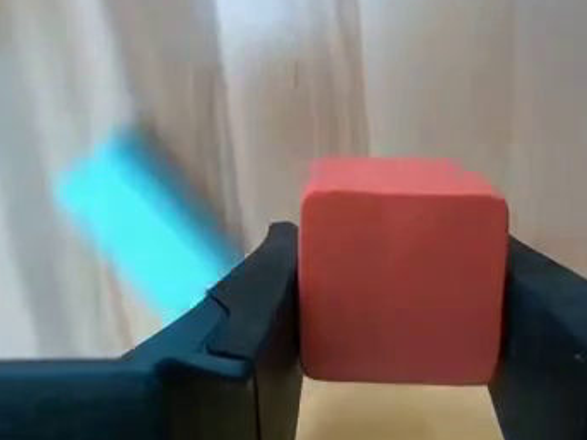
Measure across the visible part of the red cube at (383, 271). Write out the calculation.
True size ~ 2.9 cm
Opposite edges: (298, 271), (507, 271)
Size in pixels = 507 - 298 = 209 px
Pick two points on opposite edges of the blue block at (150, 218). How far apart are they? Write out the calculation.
True size ~ 3.8 cm
Opposite edges: (104, 257), (191, 185)
Size in pixels = sqrt((191 - 104)**2 + (257 - 185)**2) = 113 px
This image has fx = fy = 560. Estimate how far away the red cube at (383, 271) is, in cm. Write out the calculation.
Depth = focal length * true size / size in pixels = 560 * 2.9 / 209 = 7.8 cm
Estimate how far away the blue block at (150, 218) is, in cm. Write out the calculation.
Depth = focal length * true size / size in pixels = 560 * 3.8 / 113 = 18.8 cm
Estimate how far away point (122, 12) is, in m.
0.172
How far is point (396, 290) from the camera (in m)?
0.077
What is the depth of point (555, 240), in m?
0.179
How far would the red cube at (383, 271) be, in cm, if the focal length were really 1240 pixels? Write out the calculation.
Depth = focal length * true size / size in pixels = 1240 * 2.9 / 209 = 17.2 cm
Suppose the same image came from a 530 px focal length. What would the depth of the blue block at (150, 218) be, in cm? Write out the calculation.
Depth = focal length * true size / size in pixels = 530 * 3.8 / 113 = 17.8 cm
